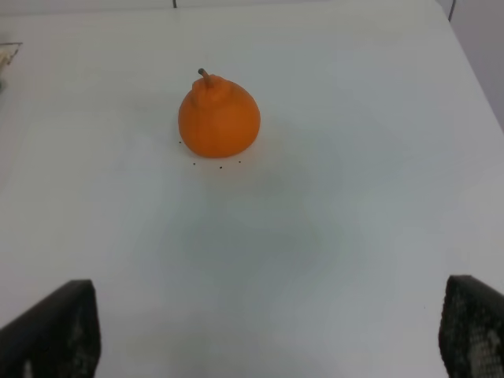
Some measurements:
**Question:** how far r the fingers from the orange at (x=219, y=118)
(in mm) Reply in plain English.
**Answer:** It's 359 mm.

